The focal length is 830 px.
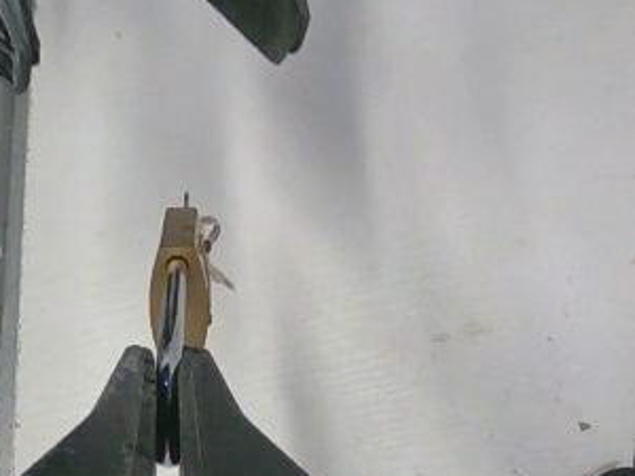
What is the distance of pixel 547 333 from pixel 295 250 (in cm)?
10.8

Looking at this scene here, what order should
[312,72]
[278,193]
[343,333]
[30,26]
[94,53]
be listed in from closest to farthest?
[30,26] → [343,333] → [278,193] → [312,72] → [94,53]

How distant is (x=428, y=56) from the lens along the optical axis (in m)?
0.406

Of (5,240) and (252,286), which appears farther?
(5,240)

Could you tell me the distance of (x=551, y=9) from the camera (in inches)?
16.02

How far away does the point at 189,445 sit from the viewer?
9.6 centimetres

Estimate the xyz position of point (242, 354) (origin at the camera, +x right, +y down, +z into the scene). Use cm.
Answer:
(-3.3, 5.0, 35.0)

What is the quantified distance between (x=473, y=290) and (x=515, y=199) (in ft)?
0.148

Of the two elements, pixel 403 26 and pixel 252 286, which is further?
pixel 403 26

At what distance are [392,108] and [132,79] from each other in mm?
140

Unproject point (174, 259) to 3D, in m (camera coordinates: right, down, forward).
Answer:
(-0.031, 0.005, 0.174)

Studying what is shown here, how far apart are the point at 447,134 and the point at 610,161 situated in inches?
2.64

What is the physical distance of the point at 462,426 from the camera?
0.322m

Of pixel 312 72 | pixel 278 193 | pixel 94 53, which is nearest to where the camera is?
pixel 278 193

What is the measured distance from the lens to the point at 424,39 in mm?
412

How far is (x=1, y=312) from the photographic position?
38.4 centimetres

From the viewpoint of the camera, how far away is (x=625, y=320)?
0.331m

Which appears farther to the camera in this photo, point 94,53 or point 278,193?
point 94,53

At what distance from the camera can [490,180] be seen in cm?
36.9

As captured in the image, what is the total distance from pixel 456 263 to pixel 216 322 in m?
0.104

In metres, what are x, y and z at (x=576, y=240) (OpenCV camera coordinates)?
(0.102, 0.001, 0.350)

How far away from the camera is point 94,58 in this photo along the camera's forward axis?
1.468ft

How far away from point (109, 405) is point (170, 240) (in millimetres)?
74
